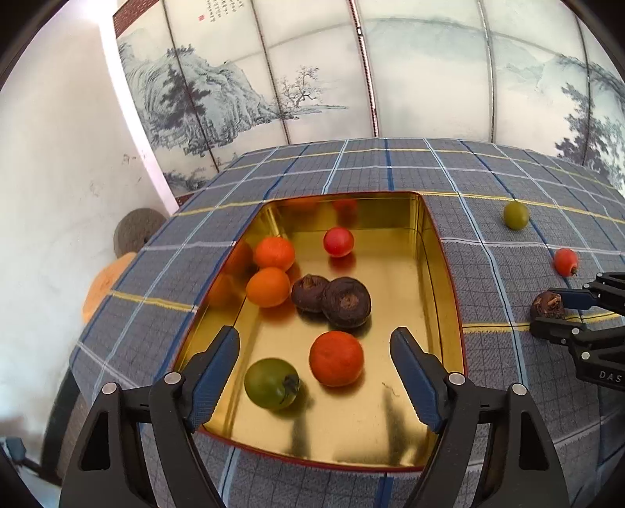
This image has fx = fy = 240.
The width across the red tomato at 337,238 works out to 3 cm.
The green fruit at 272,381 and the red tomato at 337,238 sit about 15 cm from each other.
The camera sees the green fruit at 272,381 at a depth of 13 cm.
